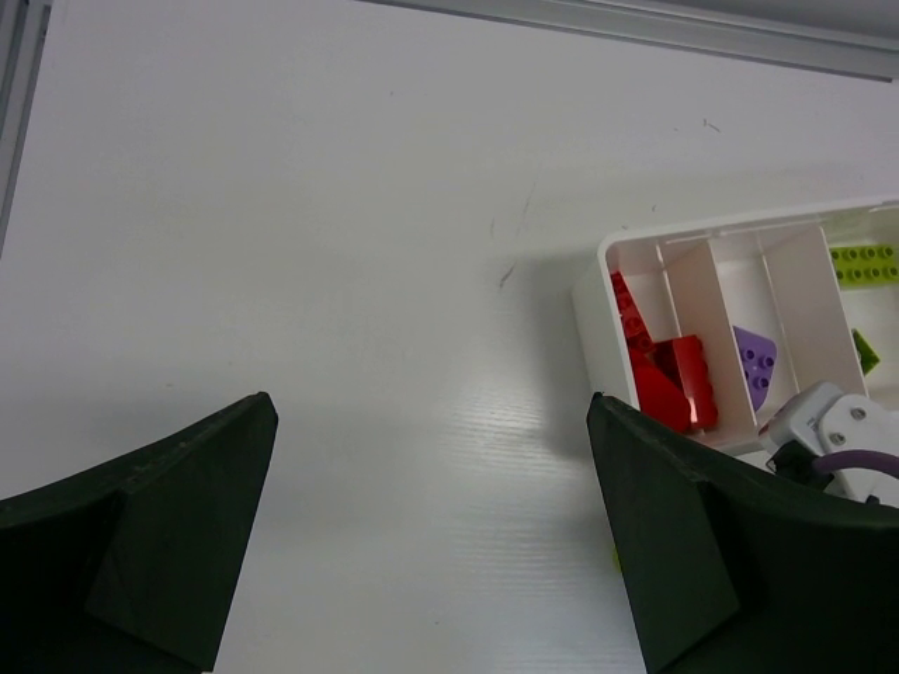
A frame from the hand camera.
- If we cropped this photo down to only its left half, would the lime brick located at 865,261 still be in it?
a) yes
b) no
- b
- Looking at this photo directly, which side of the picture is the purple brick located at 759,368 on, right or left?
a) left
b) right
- b
